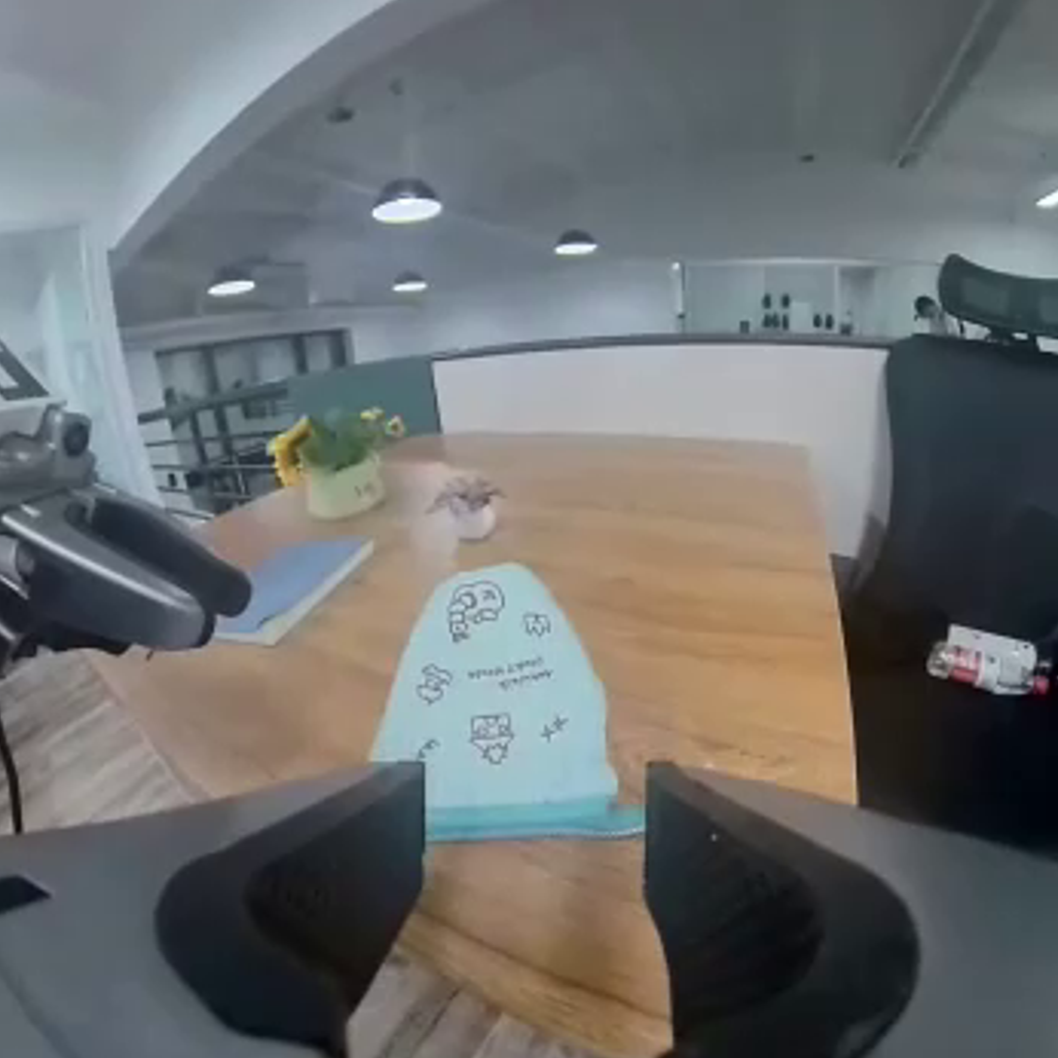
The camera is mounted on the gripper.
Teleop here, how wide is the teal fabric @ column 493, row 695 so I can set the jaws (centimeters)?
13.4
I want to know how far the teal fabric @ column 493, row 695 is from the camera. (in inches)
10.2
